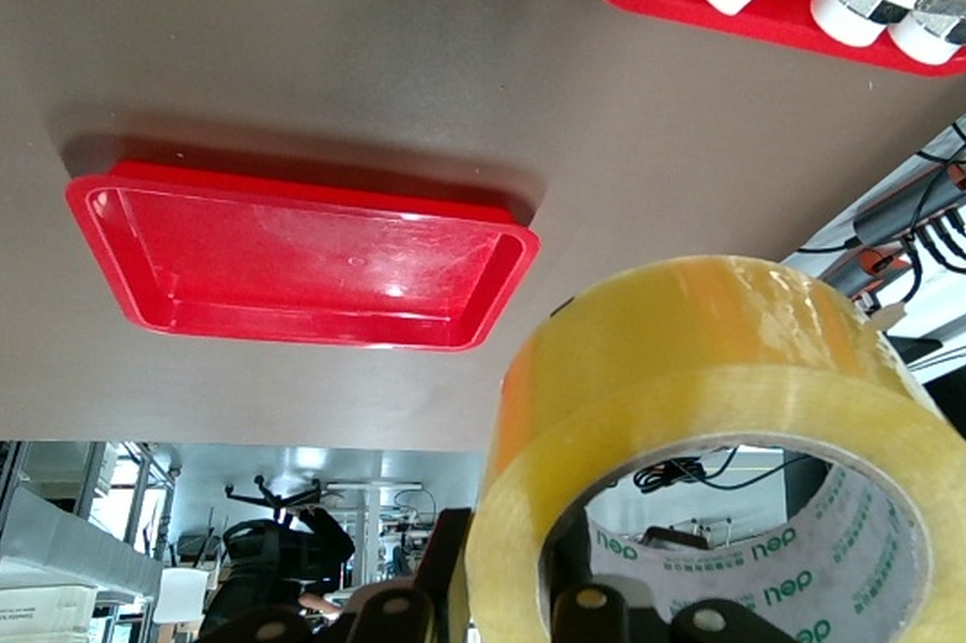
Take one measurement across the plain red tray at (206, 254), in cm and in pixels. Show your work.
True size ≈ 33.2 cm
Edge pixels: (88, 239), (512, 291)
Apparent size = √((512 − 88)² + (291 − 239)²) = 427 px
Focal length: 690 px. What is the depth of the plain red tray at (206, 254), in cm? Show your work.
Distance = focal length × true size / apparent size = 690 × 33.2 / 427 = 53.6 cm
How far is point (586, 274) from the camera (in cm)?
67.9
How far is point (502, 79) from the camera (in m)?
0.436
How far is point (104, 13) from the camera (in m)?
0.373
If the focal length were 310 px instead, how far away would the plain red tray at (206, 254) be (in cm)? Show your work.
Distance = focal length × true size / apparent size = 310 × 33.2 / 427 = 24.1 cm
